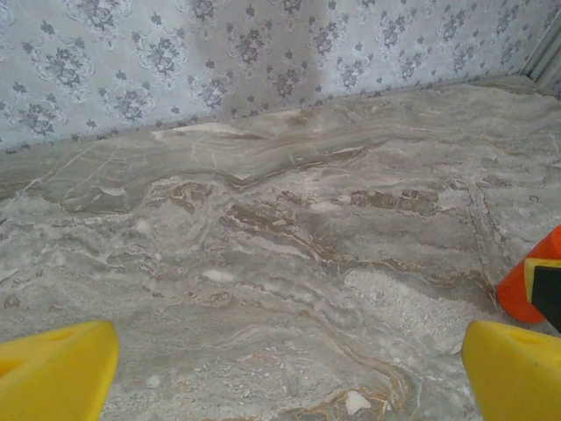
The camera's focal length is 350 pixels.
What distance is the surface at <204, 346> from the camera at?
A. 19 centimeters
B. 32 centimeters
B. 32 centimeters

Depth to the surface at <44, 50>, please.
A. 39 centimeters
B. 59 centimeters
A. 39 centimeters

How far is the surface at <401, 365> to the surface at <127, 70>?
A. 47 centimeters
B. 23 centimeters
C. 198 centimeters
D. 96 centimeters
A. 47 centimeters

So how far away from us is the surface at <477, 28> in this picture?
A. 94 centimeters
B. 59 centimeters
B. 59 centimeters

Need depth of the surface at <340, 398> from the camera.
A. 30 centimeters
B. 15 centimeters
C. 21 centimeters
A. 30 centimeters

